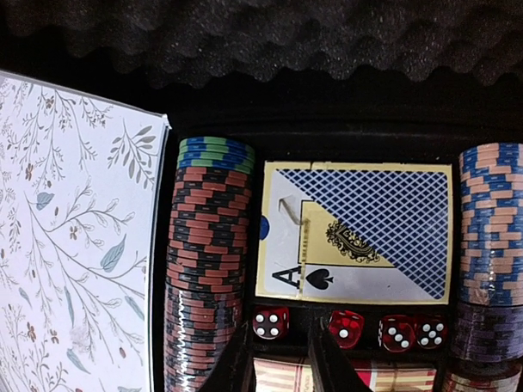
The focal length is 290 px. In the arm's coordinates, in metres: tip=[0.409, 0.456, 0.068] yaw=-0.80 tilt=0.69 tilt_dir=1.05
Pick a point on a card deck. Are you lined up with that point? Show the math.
Card deck: at (357, 228)
Spot straight below the gripper: (298, 311)
Offset right in the image ≈ 0.029 m
Offset up in the image ≈ 0.037 m
Image right, in the arm's axes = (cos(yaw), sin(yaw)) = (cos(-0.80), sin(-0.80)) = (0.697, -0.717)
Image up, in the arm's axes = (-sin(yaw), cos(yaw)) = (0.717, 0.697)
Move = offset right × image right + offset up × image up = 0.029 × (0.697, -0.717) + 0.037 × (0.717, 0.697) = (0.047, 0.005) m
Goal = tip + move = (0.409, 0.456) + (0.047, 0.005) = (0.456, 0.461) m
Distance to move = √(0.047² + 0.005²) = 0.047 m
Lined up (within 0.02 m)? 0.047 ≥ 0.02, so no
